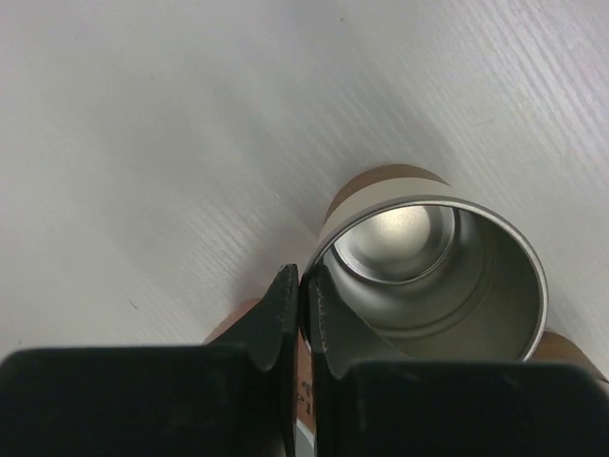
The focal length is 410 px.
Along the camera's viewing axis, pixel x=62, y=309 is 24.3 centimeters out.
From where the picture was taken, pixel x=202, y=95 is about 19.2 centimeters away.
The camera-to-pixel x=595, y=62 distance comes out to 17.2 centimeters.
